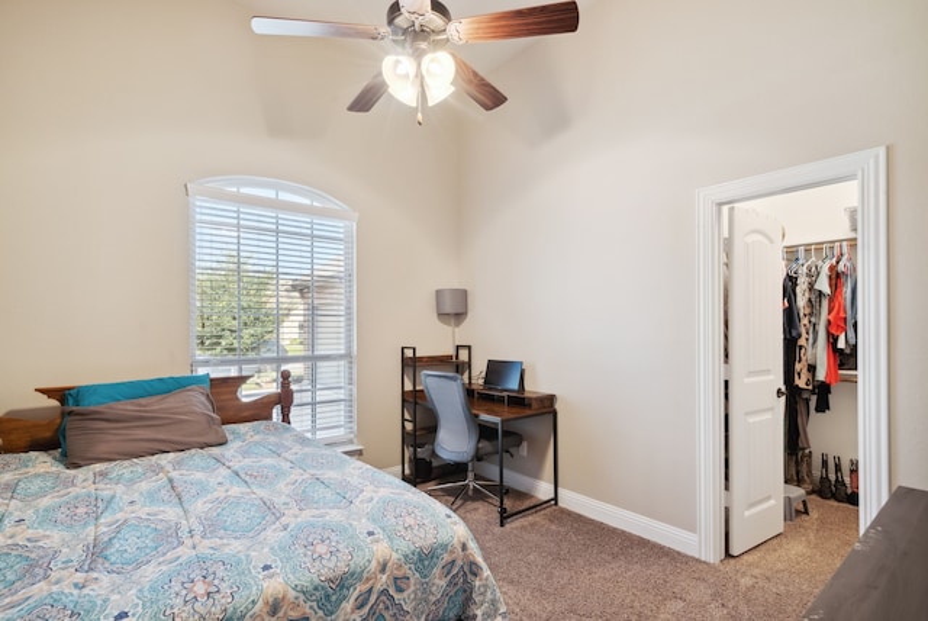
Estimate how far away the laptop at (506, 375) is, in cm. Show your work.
Endpoints: (484, 375), (524, 375)
Real span ≈ 32.4 cm
Apparent span = 524 - 484 = 40 px
Focal length ≈ 460 px
Distance from the camera = focal length * real span / apparent span = 460 * 32.4 / 40 = 372.6 cm
